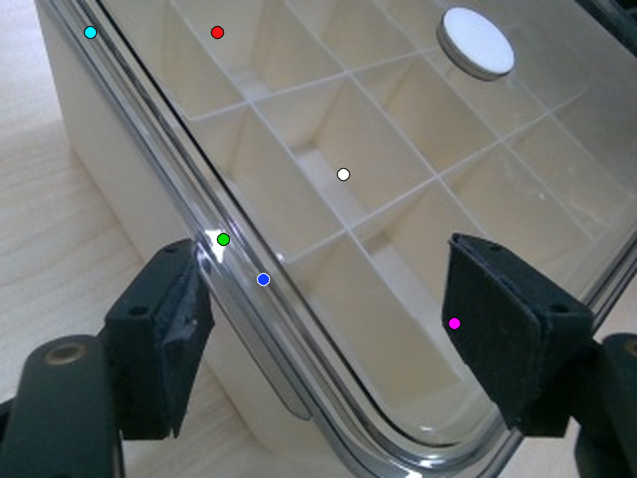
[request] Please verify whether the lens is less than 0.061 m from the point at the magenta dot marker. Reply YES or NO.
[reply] NO
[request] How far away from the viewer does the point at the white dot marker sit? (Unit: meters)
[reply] 0.228
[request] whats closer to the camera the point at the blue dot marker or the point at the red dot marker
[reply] point at the blue dot marker
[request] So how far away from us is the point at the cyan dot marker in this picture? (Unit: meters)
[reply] 0.097
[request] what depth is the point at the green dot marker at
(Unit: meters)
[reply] 0.085
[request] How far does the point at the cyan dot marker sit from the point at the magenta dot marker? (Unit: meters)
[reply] 0.106
